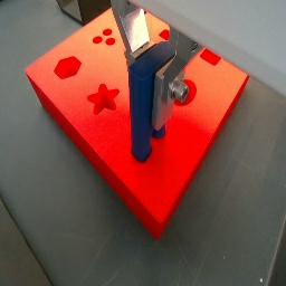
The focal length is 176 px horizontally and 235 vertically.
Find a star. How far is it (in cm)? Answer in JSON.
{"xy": [104, 100], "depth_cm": 21.2}
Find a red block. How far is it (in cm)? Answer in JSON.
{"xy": [113, 158], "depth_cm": 17.0}
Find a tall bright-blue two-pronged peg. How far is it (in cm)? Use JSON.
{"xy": [141, 106], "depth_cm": 12.2}
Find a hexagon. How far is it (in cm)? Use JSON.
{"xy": [69, 68], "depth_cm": 24.5}
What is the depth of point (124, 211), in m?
0.197
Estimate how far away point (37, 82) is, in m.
0.218
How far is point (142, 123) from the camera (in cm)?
13.3
